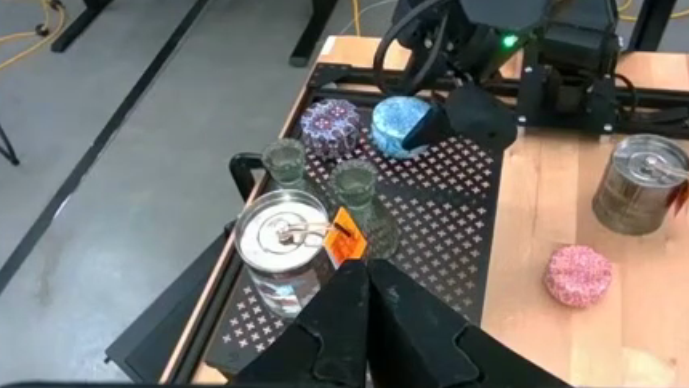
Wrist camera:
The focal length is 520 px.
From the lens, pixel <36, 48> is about 2.6 m away.
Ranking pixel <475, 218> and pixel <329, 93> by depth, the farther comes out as pixel <329, 93>.
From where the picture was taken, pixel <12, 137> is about 2.2 m away.
